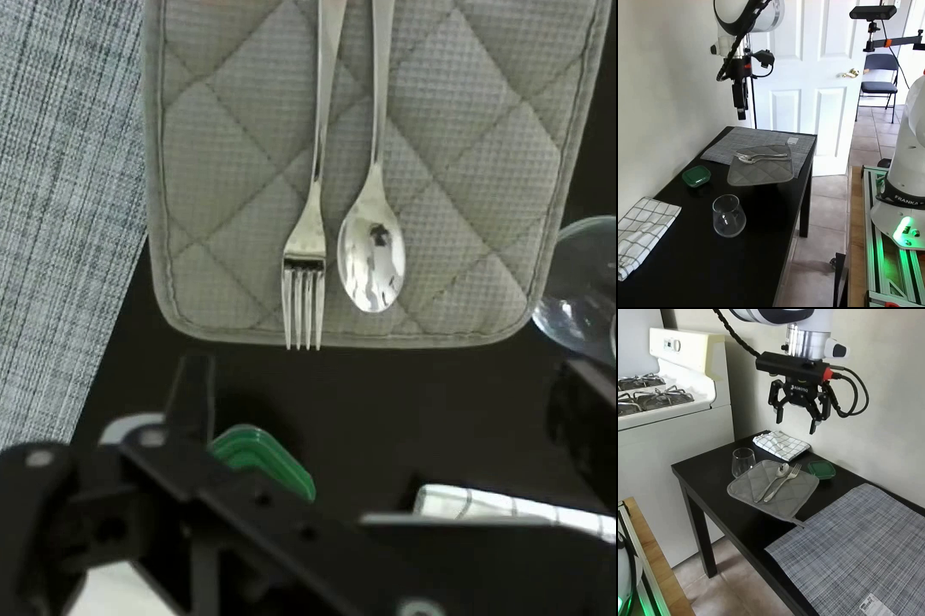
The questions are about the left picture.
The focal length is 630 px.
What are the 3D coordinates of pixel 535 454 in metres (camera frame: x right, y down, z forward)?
(0.178, 0.115, 0.508)

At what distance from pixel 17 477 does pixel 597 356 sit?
0.363m

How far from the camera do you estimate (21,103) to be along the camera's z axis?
366 millimetres

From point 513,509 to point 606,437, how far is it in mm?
421

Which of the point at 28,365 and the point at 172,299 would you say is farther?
the point at 28,365

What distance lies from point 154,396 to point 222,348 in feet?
0.204

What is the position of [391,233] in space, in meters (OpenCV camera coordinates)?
(0.039, -0.035, 0.301)

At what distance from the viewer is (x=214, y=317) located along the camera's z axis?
12.40 inches

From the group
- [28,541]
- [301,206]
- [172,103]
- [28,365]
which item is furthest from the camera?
[28,365]

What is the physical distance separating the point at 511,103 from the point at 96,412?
331mm

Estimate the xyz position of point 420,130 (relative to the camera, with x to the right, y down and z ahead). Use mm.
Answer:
(51, -81, 293)

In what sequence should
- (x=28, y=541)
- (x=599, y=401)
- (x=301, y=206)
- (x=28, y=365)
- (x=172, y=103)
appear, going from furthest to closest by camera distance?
(x=28, y=365) → (x=301, y=206) → (x=172, y=103) → (x=599, y=401) → (x=28, y=541)

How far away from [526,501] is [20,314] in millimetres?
415

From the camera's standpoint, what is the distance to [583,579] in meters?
0.087

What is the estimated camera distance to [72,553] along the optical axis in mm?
109

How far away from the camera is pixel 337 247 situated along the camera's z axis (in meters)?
0.299

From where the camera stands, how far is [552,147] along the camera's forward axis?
12.30 inches

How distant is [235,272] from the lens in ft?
1.005

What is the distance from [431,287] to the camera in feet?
1.078

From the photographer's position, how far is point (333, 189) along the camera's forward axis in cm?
29.6

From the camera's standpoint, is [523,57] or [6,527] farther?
[523,57]

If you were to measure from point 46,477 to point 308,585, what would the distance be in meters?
0.049

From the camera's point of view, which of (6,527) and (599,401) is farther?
(599,401)
